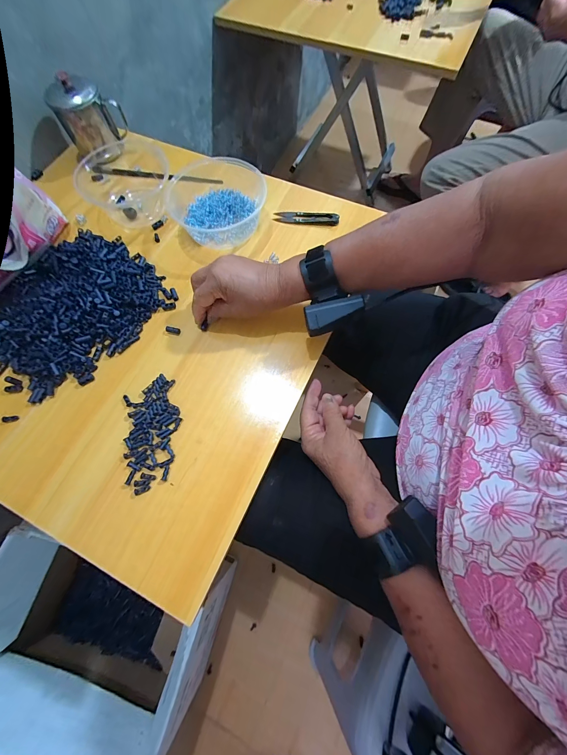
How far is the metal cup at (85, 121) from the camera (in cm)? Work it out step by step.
Edge pixels: (59, 72), (105, 145)
Actual span ≈ 14.6 cm
Span in the image = √((105 - 59)² + (145 - 72)²) = 86 px
Focal length ≈ 280 px
Distance = focal length · actual span / span in the image = 280 · 14.6 / 86 = 47.5 cm
